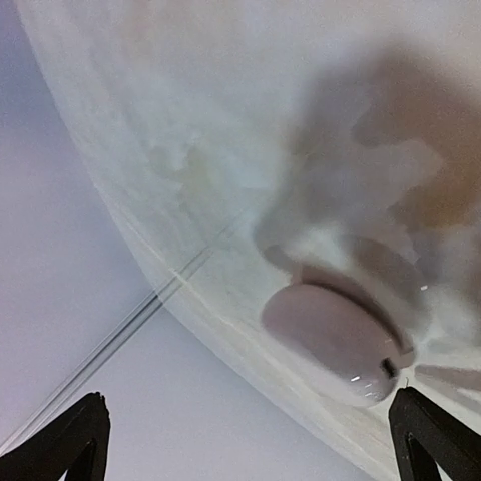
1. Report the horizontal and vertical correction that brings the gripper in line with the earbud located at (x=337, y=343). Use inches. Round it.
right 1, then up 1
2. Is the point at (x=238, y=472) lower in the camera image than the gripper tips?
yes
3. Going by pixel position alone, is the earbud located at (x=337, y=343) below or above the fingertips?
above
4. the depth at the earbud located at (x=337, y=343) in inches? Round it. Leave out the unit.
3
